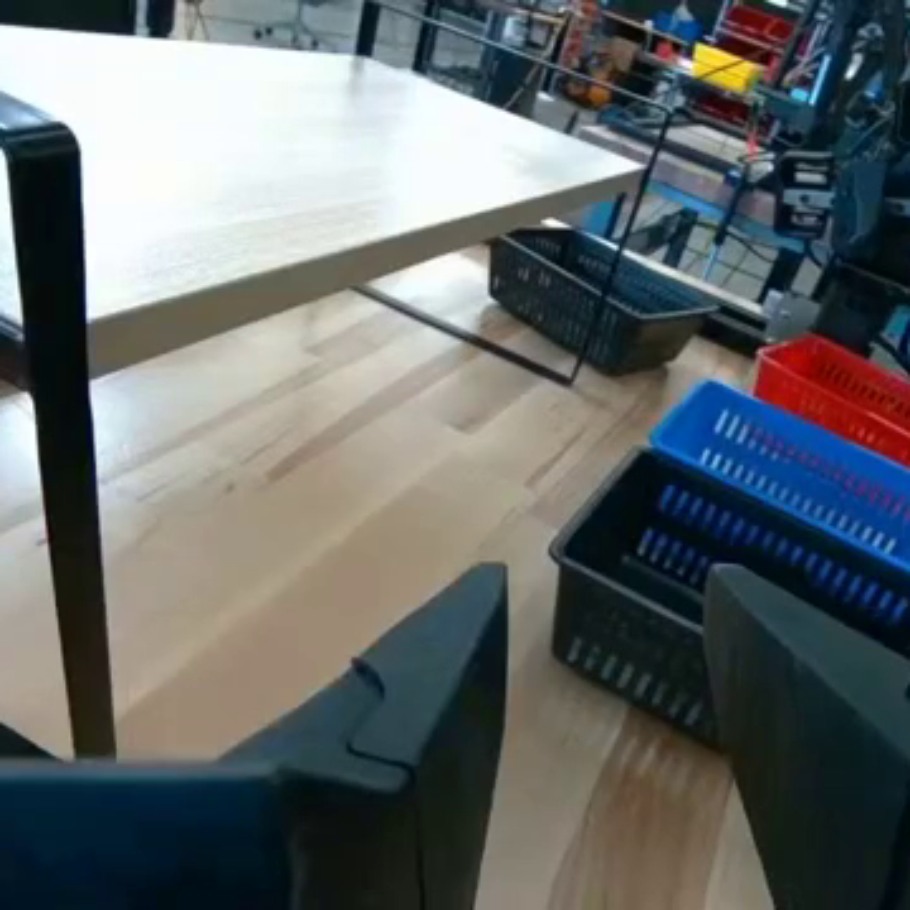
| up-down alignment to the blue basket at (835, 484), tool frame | Down: 113 mm. |
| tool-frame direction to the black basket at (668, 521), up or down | Down. |
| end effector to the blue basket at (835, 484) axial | 331 mm. |
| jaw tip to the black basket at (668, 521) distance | 274 mm. |
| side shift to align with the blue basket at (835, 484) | Right: 150 mm. |
